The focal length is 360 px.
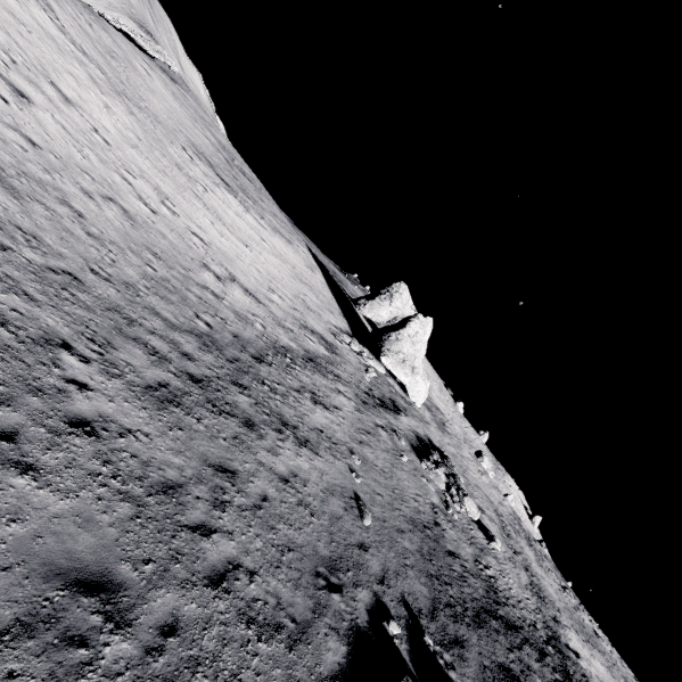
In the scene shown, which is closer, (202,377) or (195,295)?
(202,377)

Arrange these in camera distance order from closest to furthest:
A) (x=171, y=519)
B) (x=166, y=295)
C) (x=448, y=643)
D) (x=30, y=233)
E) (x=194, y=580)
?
(x=194, y=580)
(x=171, y=519)
(x=30, y=233)
(x=448, y=643)
(x=166, y=295)

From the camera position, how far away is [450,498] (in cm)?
2049

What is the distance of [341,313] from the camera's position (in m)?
32.4

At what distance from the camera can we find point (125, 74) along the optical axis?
917 inches

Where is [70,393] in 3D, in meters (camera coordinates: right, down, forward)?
(-5.70, 1.10, 7.55)

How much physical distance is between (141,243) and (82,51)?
14508 millimetres

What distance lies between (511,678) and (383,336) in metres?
21.3

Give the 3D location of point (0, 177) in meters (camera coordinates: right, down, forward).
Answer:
(-9.79, -4.71, 10.26)

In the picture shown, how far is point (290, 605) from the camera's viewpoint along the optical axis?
26.5 feet

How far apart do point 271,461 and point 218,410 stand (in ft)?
7.60

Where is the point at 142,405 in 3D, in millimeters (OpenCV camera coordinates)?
(-4900, 1598, 8912)

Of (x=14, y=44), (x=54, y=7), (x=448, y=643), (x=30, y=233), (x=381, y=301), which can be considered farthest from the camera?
(x=381, y=301)

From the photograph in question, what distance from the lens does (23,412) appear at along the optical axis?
646 centimetres

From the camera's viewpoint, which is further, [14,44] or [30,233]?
[14,44]

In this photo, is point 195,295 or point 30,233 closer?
point 30,233

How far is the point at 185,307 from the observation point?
1378cm

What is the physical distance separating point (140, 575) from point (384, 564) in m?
8.15

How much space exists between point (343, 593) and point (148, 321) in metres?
9.72

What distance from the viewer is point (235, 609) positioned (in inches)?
276

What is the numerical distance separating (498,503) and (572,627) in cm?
1079

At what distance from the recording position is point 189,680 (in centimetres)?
556

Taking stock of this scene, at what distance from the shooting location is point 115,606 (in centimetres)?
549
